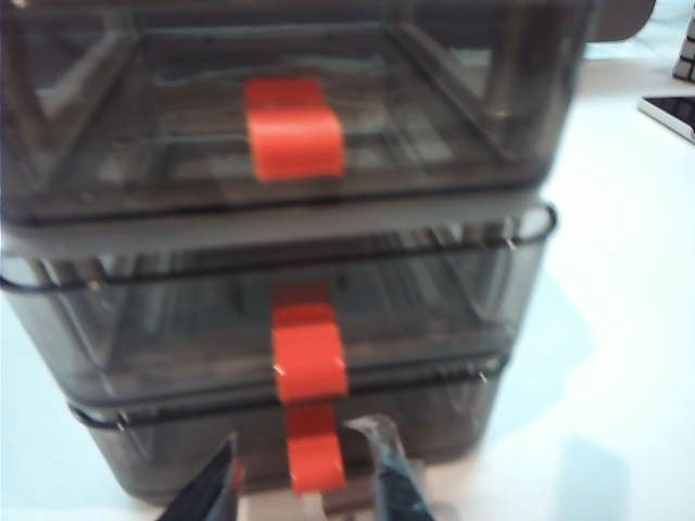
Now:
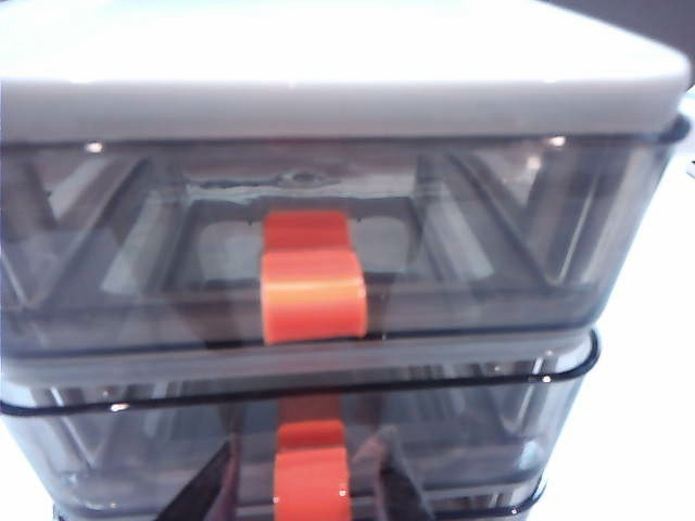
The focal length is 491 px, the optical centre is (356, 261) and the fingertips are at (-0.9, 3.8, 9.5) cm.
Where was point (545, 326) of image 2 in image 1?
[503, 185]
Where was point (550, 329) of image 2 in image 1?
[507, 189]
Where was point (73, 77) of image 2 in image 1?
out of view
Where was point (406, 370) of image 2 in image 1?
[385, 238]
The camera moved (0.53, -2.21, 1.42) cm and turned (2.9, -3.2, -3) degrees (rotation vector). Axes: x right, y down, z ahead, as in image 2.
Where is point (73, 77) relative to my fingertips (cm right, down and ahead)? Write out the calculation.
In image 1: out of view, so can't triangulate
Depth by eye ~ 7.5 cm
Right of the camera = (x - centre x) * depth / focal length = (73 - 356) * 7.5 / 491 = -4.3 cm
Down from the camera = (y - centre y) * depth / focal length = (77 - 261) * 7.5 / 491 = -2.8 cm
Offset = (right, down, depth) - fingertips = (-4.3, -2.8, 7.5) - (-0.9, 3.8, 9.5) = (-3.4, -6.6, -2.0) cm
Between the fingers? no
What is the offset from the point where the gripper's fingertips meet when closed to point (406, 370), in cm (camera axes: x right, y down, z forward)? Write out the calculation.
In image 1: (385, 238)
Lens distortion: small
Corrected for the turn = (385, 238) rotated by (-2.9, 3.2, 3) degrees = (413, 265)
Parallax in y = 265 - 370 = -105 px
Pixels from centre = 265 - 261 = 4 px
Depth = (focal length * move down - pixels from centre * move ahead) / parallax = (491 * (-2.21) - 4 * 1.42) / (-105) = (-1085.11 - 5.68) / (-105) = -1090.79 / (-105) = 10.4 cm
Right of the camera = (x - centre x) * depth / focal length = (406 - 356) * 10.4 / 491 = 1.1 cm
Down from the camera = (y - centre y) * depth / focal length = (370 - 261) * 10.4 / 491 = 2.3 cm
Offset = (right, down, depth) - fingertips = (1.1, 2.3, 10.4) - (-0.9, 3.8, 9.5) = (2.0, -1.5, 0.9) cm
Between the fingers? no
